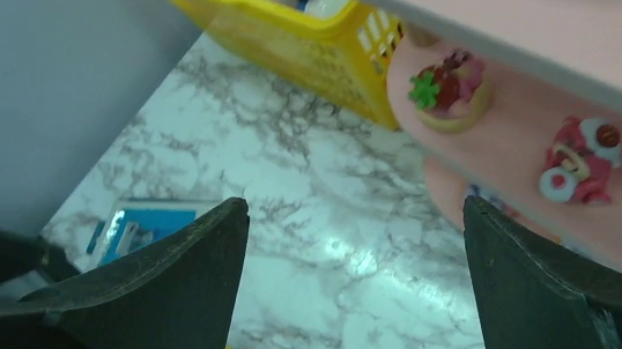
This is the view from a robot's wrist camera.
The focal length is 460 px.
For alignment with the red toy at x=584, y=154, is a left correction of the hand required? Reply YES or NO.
NO
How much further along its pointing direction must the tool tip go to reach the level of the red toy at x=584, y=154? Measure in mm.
around 80 mm
